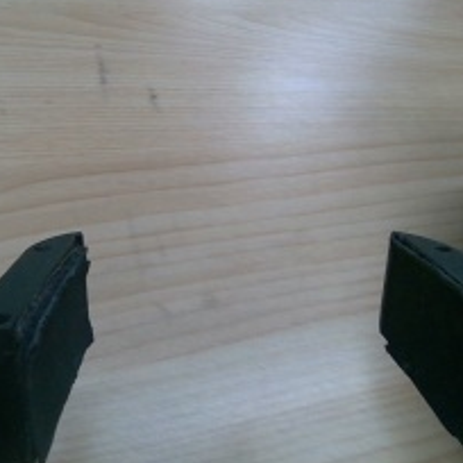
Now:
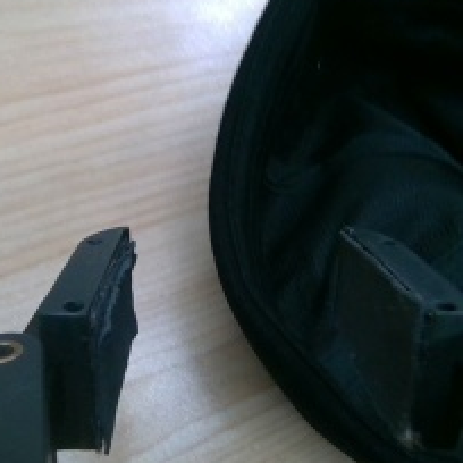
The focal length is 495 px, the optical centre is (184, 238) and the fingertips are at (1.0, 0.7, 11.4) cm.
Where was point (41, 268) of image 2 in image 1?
[277, 337]
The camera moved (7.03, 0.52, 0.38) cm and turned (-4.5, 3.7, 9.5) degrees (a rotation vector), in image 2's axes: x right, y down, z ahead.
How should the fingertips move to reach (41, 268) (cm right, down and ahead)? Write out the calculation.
Match in image 1: (277, 337)
Lens distortion: small
Corrected for the turn = (277, 337) rotated by (4.5, -3.7, -9.5) degrees = (255, 283)
Parallax in x = 255 - 41 = 214 px
Pixels from centre = 255 - 184 = 71 px
Depth = (focal length * move right - pixels from centre * move ahead) / parallax = (495 * 7.03 - 71 * 0.38) / 214 = (3479.85 - 26.98) / 214 = 3452.87 / 214 = 16.1 cm
Right of the camera = (x - centre x) * depth / focal length = (41 - 184) * 16.1 / 495 = -4.7 cm
Down from the camera = (y - centre y) * depth / focal length = (268 - 238) * 16.1 / 495 = 1.0 cm
From the fingertips = (right, down, depth) - fingertips = (-4.7, 1.0, 16.1) - (1.0, 0.7, 11.4) = (-5.7, 0.3, 4.7) cm
Between the fingers? no
